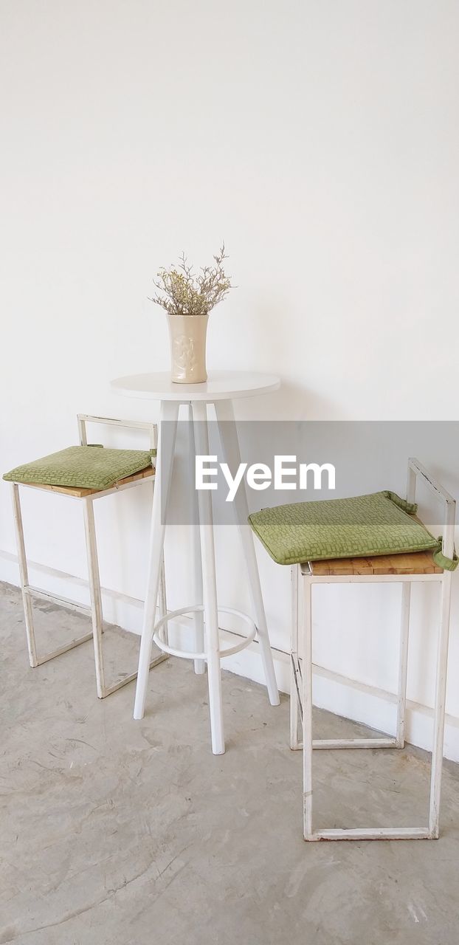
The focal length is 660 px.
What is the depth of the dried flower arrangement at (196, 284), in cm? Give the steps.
Opposite edges: (153, 284), (231, 284)
True size ≈ 20.8 cm
Size in pixels = 231 - 153 = 78 px
Depth = focal length * true size / size in pixels = 660 * 20.8 / 78 = 176.0 cm
